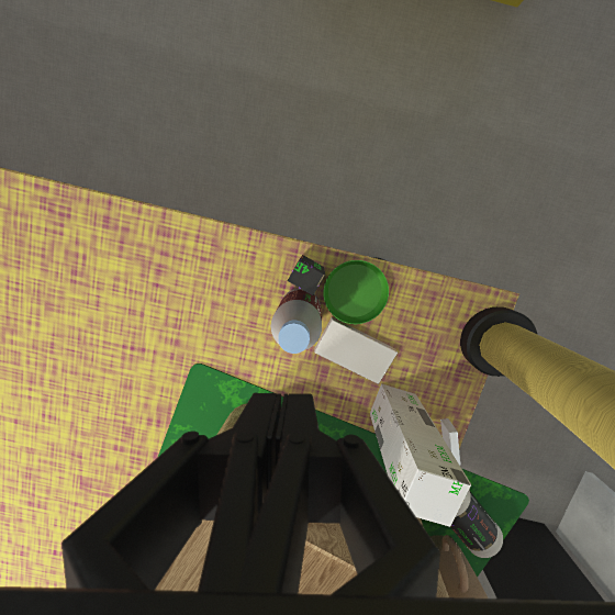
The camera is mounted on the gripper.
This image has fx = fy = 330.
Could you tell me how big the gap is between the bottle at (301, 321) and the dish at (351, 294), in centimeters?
about 0.7cm
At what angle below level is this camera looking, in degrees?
about 77°
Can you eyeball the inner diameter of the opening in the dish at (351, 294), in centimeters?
about 8.0cm
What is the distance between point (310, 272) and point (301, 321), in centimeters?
about 5.4cm
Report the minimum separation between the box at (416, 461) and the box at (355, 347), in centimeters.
about 0.9cm
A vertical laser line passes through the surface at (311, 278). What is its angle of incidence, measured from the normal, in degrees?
about 0°
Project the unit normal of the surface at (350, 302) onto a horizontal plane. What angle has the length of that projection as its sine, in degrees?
about 0°
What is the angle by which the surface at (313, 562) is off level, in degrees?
about 0°
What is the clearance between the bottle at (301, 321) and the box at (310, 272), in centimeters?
about 1.0cm
